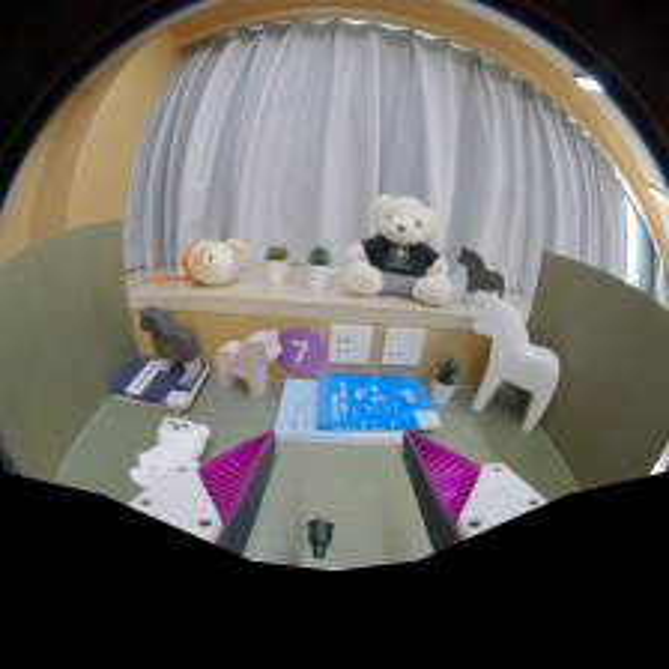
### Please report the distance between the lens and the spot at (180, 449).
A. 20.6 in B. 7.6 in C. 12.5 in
C

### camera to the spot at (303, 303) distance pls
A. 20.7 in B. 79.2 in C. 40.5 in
A

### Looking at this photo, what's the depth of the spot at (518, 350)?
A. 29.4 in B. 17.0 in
B

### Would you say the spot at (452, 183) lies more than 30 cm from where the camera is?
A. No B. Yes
B

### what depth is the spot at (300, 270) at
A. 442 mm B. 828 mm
B

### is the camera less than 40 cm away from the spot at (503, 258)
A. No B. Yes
A

